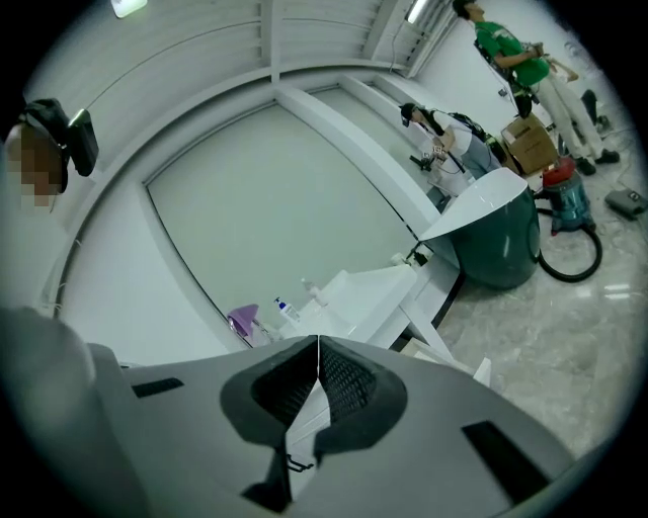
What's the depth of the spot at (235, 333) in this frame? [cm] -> 87 centimeters
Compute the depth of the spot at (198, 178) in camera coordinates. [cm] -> 93 centimeters
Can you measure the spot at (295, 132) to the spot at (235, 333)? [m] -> 1.70 meters
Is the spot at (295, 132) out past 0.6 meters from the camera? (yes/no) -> Yes
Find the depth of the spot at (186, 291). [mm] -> 721 millimeters
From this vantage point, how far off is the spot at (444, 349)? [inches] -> 15 inches
